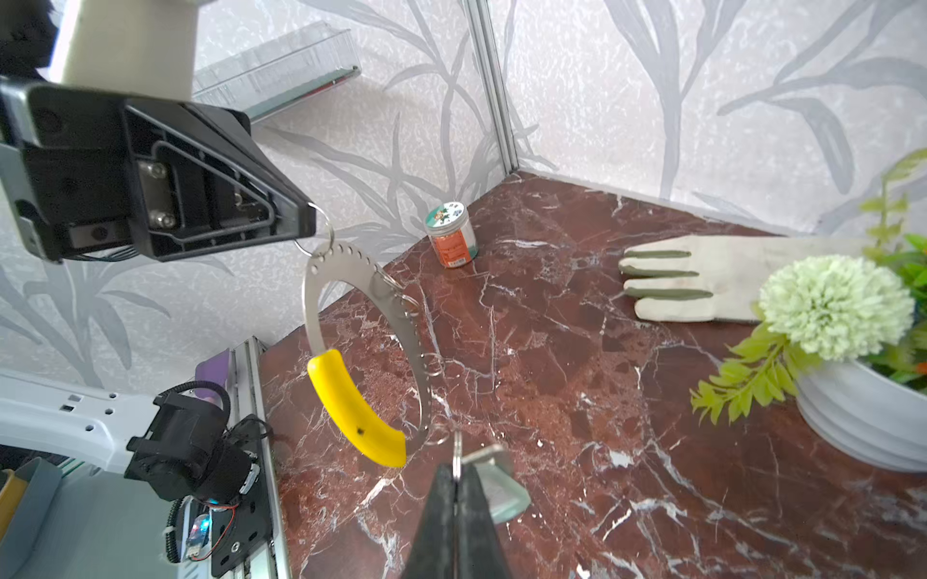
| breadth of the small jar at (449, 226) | 7.8 centimetres. |
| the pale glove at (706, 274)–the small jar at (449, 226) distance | 37.5 centimetres. |
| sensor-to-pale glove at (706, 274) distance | 41.4 centimetres. |
